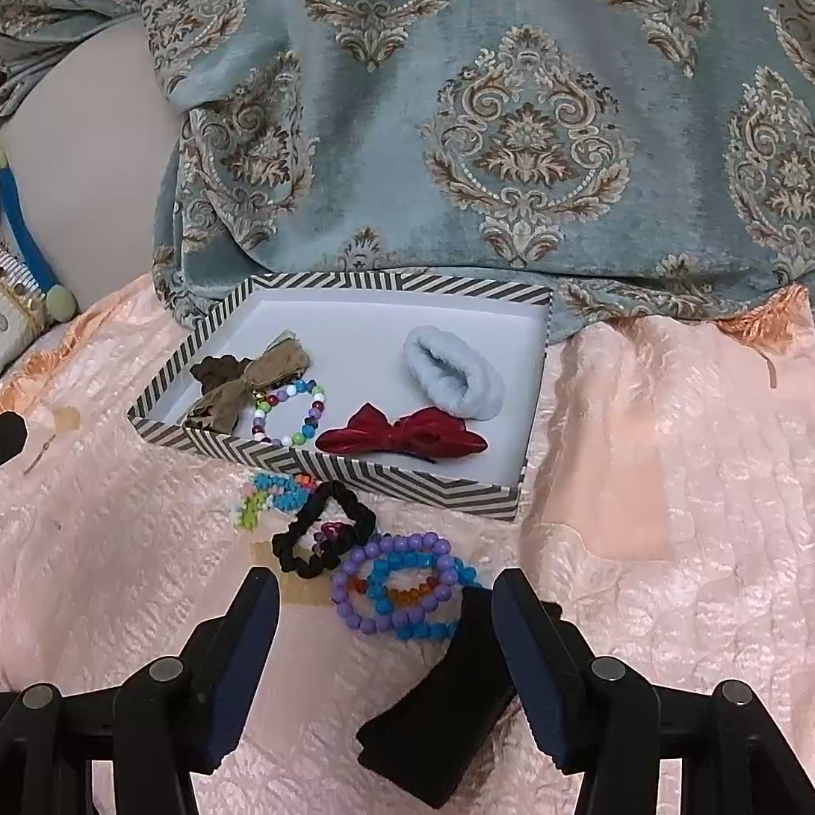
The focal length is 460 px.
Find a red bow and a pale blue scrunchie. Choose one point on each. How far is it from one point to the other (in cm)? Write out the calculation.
Red bow: at (401, 439), depth ≈ 30.8 cm
Pale blue scrunchie: at (453, 372), depth ≈ 32.3 cm
Offset across the image ≈ 6.2 cm
Depth offset = 32.3 − 30.8 = 1.5 cm
Distance = √(offset across the image² + depth offset²) = √(6.2² + 1.5²) = 6.4 cm
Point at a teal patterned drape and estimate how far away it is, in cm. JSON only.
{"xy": [487, 118], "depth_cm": 35.5}
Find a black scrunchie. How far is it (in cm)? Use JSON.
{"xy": [323, 530], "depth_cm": 28.0}
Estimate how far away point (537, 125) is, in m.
0.341
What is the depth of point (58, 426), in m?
0.444
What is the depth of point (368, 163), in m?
0.418
